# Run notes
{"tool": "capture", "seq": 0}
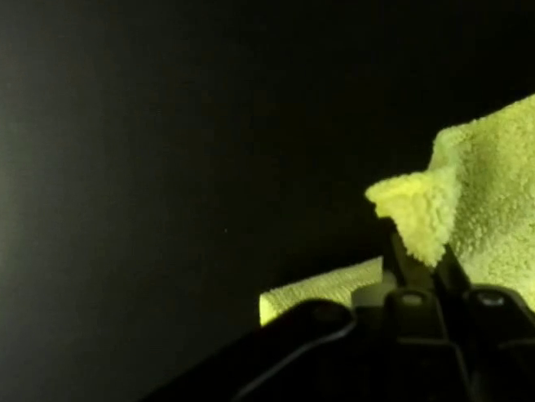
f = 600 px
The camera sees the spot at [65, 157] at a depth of 243 mm.
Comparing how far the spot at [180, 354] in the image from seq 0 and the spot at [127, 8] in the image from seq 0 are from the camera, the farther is the spot at [180, 354] in the image from seq 0.
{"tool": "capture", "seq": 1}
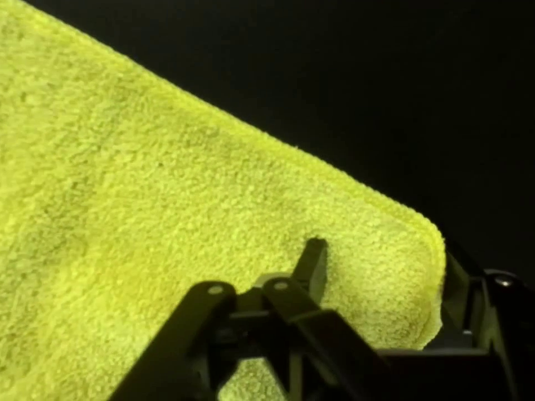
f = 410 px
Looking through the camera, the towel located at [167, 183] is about 143 mm away.
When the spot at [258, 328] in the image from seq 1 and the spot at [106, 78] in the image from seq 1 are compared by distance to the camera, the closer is the spot at [258, 328] in the image from seq 1.
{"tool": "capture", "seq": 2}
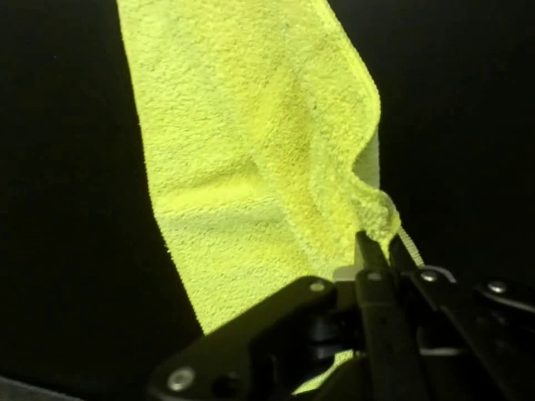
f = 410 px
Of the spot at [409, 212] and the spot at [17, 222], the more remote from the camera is the spot at [17, 222].
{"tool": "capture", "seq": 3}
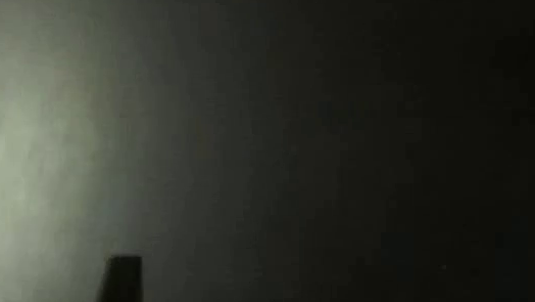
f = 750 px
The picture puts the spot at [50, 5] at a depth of 471 mm.
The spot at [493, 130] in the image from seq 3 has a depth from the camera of 415 mm.
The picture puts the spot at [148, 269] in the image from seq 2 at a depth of 314 mm.
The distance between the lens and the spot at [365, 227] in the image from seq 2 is 168 mm.
